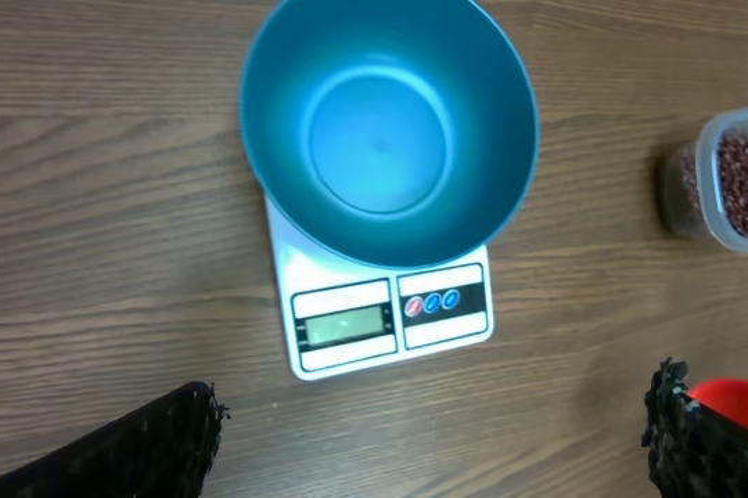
Question: To land on the blue bowl at (388, 109), should the white scale at (370, 317) move up or down on screen?
Answer: Up

Question: Which horizontal side of the robot's hand does the blue bowl at (388, 109) occupy in the photo?
Answer: Left

Question: Which horizontal direction in the frame should the gripper slide to line up with the white scale at (370, 317)?
Answer: Left

